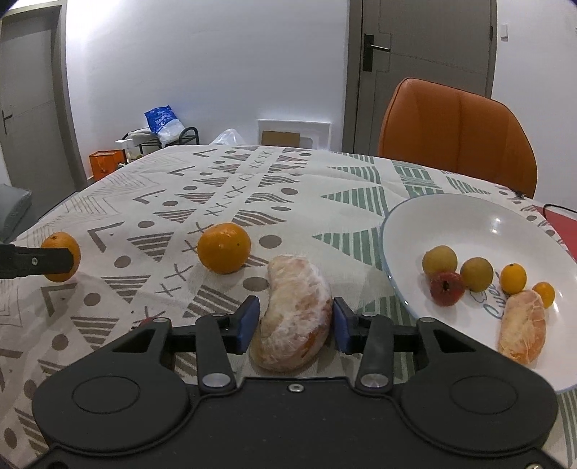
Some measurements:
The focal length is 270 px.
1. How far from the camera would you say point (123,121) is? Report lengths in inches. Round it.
It's roughly 69 inches from the lens.
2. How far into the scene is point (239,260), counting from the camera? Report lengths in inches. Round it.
The depth is 7 inches.
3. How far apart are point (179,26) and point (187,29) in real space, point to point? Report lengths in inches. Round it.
It comes to 3 inches.
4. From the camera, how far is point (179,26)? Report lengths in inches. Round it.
Roughly 50 inches.
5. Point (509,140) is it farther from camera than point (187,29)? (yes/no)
No.
